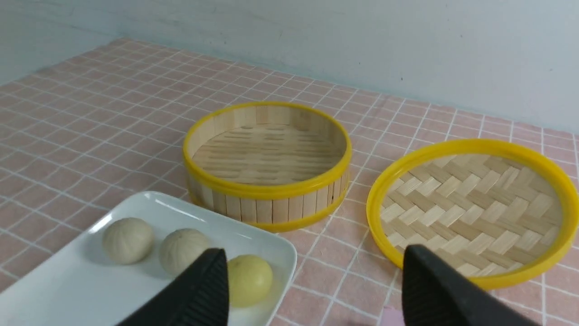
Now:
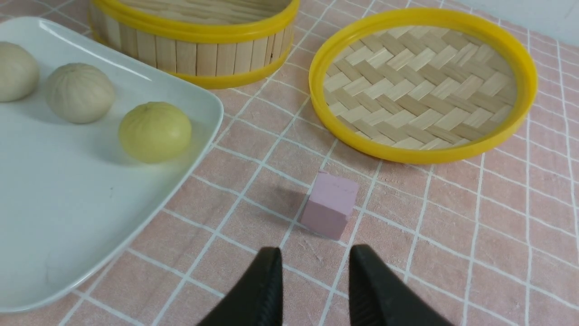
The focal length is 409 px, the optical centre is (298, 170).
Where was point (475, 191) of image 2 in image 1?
[539, 310]
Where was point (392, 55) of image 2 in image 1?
[440, 183]
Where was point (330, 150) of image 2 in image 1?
[393, 280]
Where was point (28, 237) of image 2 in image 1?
out of view
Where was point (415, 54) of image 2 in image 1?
[461, 180]
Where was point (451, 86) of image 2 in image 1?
[499, 209]
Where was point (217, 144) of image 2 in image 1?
[293, 283]
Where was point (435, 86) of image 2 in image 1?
[484, 210]
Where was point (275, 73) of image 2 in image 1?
[336, 209]
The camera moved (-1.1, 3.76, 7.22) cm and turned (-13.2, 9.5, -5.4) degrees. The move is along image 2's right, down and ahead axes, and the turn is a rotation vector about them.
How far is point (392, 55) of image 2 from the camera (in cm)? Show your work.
Same point in image 1: (440, 183)
Lens distortion: small
With the camera's turn undone = (440, 183) rotated by (13.2, -9.5, 5.4) degrees = (372, 99)
Parallax in y = 99 - 55 = 44 px
Pixels from centre = 99 - 170 = -71 px
Depth = (focal length * move down - pixels from centre * move ahead) / parallax = (409 * 3.76 - (-71) * 7.22) / 44 = (1537.84 - (-512.62)) / 44 = 2050.46 / 44 = 46.6 cm
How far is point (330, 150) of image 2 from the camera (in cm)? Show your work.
Same point in image 1: (393, 280)
Lens distortion: small
With the camera's turn undone = (393, 280) rotated by (13.2, -9.5, 5.4) degrees = (316, 187)
Parallax in y = 187 - 150 = 37 px
Pixels from centre = 187 - 170 = 17 px
Depth = (focal length * move down - pixels from centre * move ahead) / parallax = (409 * 3.76 - 17 * 7.22) / 37 = (1537.84 - 122.74) / 37 = 1415.1 / 37 = 38.2 cm
